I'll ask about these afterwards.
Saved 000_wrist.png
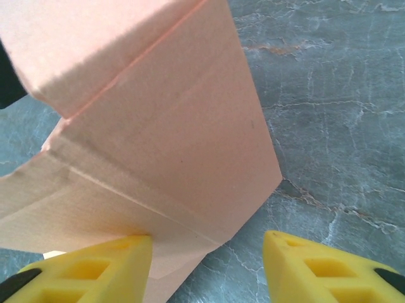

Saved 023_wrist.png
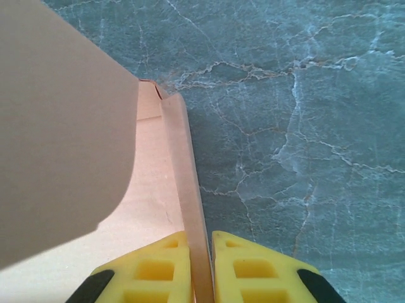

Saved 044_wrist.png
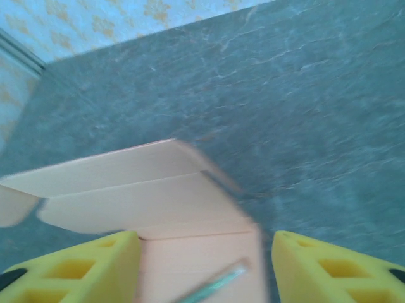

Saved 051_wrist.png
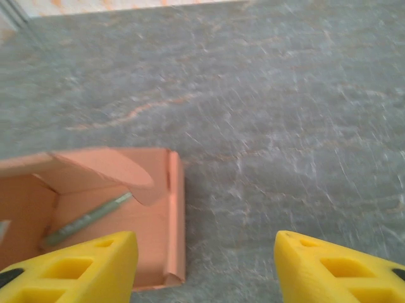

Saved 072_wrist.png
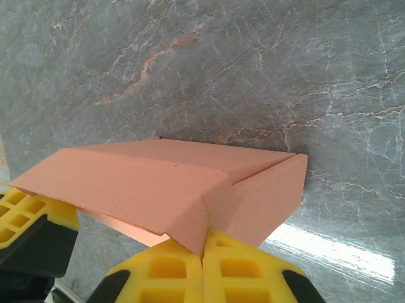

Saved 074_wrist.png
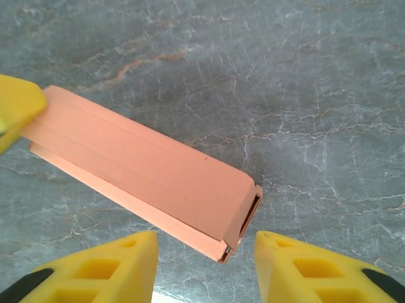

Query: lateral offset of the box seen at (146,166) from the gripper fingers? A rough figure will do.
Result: left by 3 cm
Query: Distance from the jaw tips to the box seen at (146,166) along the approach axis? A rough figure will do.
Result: roughly 4 cm
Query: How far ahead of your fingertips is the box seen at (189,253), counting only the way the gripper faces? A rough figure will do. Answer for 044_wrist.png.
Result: roughly 13 cm
